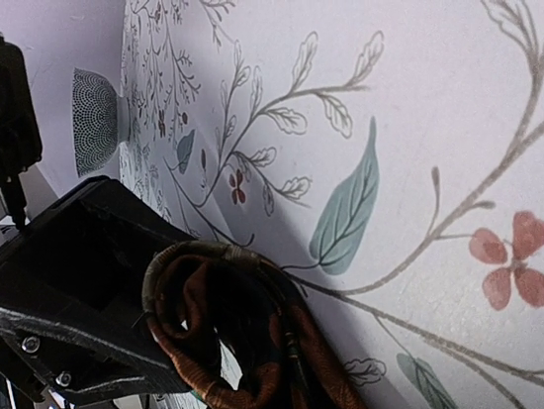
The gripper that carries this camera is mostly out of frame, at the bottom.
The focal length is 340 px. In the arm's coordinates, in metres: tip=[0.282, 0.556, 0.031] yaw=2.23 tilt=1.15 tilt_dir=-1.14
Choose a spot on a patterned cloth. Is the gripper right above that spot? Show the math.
Patterned cloth: pixel (233, 297)
Where the gripper would land: (284, 393)
Gap right in the picture ≈ -0.008 m
Gap up in the picture ≈ 0.034 m
Picture right, in the arm's axes = (cos(yaw), sin(yaw)) = (cos(2.23), sin(2.23)) = (-0.612, 0.790)
Picture up, in the arm's axes = (-sin(yaw), cos(yaw)) = (-0.790, -0.612)
Move = gap right * picture right + gap up * picture up = -0.008 * (-0.612, 0.790) + 0.034 * (-0.790, -0.612) = (-0.022, -0.027) m
Target = tip + move = (0.282, 0.556) + (-0.022, -0.027) = (0.260, 0.529) m
Length of the move = sqrt((-0.022)^2 + (-0.027)^2) = 0.035 m
Lined up (within 0.02 m)? 0.035 >= 0.02, so no
